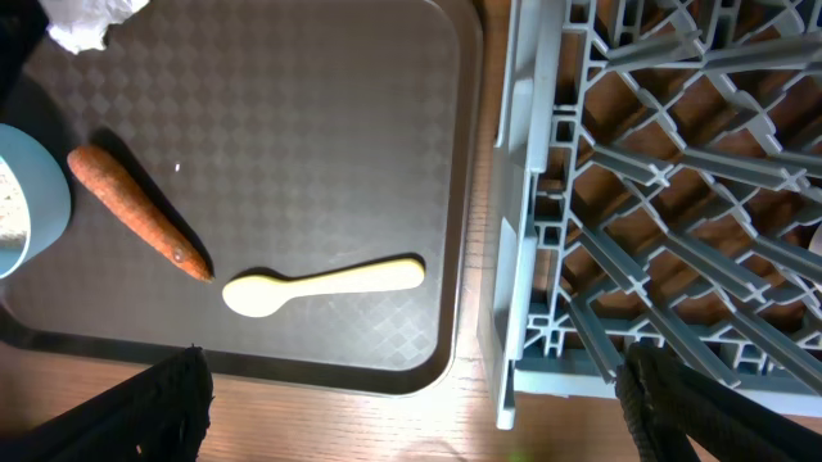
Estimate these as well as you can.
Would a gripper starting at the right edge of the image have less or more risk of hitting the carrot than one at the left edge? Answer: Less
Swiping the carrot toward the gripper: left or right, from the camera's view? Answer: Right
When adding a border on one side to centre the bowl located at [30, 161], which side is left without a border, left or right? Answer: Right
